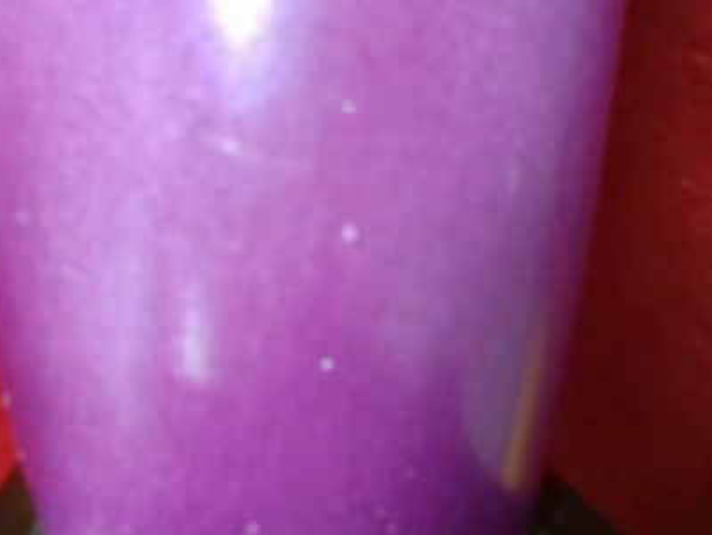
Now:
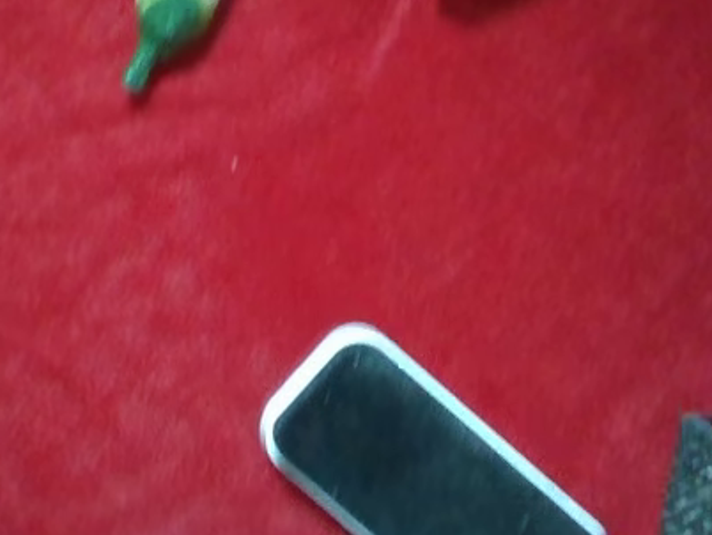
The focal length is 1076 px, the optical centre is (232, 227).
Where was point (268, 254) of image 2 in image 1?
out of view
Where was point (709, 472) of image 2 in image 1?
out of view
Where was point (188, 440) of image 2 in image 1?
out of view
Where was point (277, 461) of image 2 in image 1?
out of view
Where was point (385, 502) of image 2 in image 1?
out of view
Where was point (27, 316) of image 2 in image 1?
out of view
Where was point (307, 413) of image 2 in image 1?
out of view
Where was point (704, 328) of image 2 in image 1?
out of view
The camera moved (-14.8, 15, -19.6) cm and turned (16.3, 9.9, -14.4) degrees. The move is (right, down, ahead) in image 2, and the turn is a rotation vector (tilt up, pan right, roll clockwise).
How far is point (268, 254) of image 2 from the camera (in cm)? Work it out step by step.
Same point in image 1: out of view, so can't triangulate
Depth ≈ 40.5 cm
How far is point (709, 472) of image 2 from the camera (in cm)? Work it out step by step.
Same point in image 1: out of view, so can't triangulate
Depth ≈ 10.6 cm
